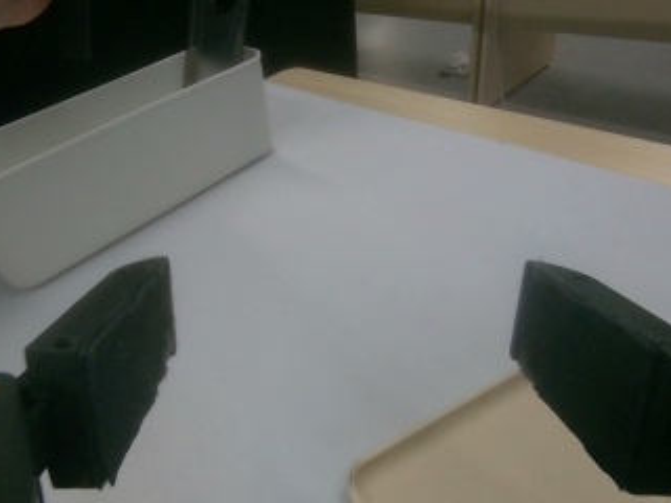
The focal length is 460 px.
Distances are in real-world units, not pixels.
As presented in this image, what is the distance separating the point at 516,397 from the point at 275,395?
124 millimetres

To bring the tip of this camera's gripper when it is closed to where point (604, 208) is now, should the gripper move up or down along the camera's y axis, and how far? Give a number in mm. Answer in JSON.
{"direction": "up", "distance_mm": 37}

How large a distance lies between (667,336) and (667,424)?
13 millimetres

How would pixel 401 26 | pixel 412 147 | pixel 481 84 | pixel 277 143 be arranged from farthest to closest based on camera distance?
pixel 401 26 → pixel 481 84 → pixel 277 143 → pixel 412 147

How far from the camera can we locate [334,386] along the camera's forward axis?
249 millimetres

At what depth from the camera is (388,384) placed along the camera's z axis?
24.6 centimetres

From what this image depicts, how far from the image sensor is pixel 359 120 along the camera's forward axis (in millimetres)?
483

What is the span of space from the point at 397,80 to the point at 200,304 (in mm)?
2160

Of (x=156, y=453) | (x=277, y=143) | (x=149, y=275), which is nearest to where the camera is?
(x=149, y=275)

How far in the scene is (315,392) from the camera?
0.810 ft

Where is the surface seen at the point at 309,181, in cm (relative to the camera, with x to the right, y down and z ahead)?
(-2.4, -6.3, 40.6)

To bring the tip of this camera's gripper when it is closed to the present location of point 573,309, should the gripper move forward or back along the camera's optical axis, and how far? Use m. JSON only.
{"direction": "back", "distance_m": 0.030}

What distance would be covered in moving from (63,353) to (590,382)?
3.25 inches

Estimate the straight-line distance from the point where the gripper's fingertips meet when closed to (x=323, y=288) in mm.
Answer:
194

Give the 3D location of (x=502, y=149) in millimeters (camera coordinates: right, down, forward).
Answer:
(144, -88, 407)

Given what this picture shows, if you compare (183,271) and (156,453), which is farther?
(183,271)

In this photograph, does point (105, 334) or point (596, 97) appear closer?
point (105, 334)

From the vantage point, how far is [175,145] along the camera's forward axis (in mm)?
367

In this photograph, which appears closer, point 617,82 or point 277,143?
point 277,143

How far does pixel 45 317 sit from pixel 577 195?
0.398 meters

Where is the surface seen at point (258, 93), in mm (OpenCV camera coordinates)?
(-70, -143, 407)

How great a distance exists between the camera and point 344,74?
5.022 ft

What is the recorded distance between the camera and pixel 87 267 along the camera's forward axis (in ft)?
1.151

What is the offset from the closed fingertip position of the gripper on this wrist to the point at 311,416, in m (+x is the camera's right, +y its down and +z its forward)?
(-0.013, 0.079, 0.124)

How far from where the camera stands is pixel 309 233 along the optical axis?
351 mm

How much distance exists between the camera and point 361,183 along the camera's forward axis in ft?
1.289

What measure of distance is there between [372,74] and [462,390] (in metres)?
2.327
